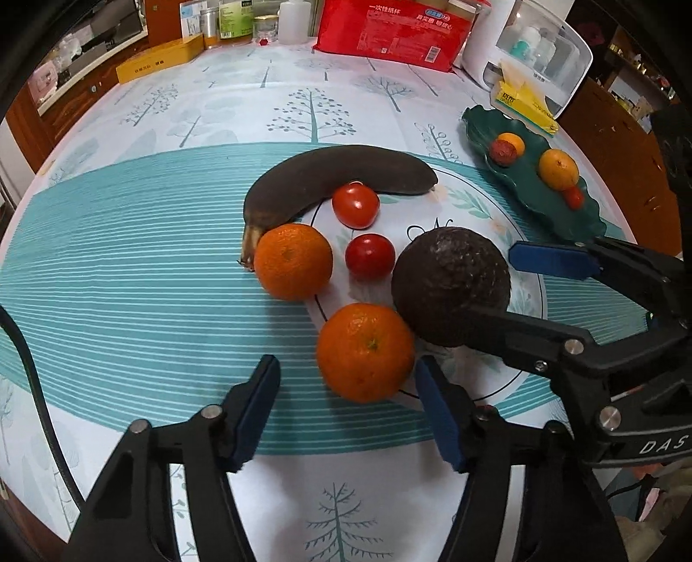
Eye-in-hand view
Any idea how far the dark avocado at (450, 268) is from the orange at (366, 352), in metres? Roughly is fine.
Approximately 0.05 metres.
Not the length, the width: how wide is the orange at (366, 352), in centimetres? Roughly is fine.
Approximately 4 centimetres.
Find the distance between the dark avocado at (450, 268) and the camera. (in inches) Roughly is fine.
Approximately 4 inches.
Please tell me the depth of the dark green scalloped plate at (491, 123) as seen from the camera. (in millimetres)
Approximately 268 millimetres.
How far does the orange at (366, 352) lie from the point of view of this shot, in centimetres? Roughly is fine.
Approximately 10 centimetres.
